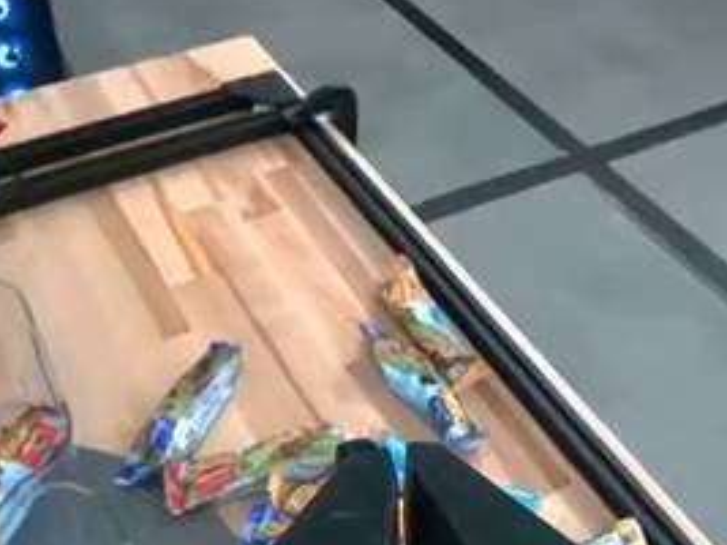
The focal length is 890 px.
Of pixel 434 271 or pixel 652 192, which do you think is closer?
pixel 434 271

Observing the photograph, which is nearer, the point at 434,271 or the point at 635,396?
the point at 434,271

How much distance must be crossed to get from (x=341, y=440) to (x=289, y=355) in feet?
0.321

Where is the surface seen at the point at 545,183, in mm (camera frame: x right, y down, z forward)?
(449, -216, 2236)

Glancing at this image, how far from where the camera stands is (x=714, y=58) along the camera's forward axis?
2.723 meters

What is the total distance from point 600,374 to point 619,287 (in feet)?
0.878

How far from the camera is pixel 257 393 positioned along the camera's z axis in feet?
2.111

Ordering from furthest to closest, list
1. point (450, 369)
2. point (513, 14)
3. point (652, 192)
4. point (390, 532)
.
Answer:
point (513, 14) → point (652, 192) → point (450, 369) → point (390, 532)

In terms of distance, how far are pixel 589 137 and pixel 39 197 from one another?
1.859 m

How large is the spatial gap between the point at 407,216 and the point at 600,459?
27.6cm

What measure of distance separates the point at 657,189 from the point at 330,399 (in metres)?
1.787

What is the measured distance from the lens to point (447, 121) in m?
2.424

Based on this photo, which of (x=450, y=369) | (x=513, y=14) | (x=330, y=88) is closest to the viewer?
(x=450, y=369)

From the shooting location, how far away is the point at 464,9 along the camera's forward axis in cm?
288.1

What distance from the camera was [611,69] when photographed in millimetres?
2649

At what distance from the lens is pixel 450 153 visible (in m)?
2.318

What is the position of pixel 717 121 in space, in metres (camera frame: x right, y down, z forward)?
(0.960, -0.407, 2.475)

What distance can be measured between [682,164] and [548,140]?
0.341 metres

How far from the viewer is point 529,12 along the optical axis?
2.897m

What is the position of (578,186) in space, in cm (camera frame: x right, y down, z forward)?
(52.9, -20.9, 223.2)

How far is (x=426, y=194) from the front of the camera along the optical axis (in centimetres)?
218.9

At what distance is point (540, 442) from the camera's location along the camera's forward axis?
0.617m

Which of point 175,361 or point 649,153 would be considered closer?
point 175,361
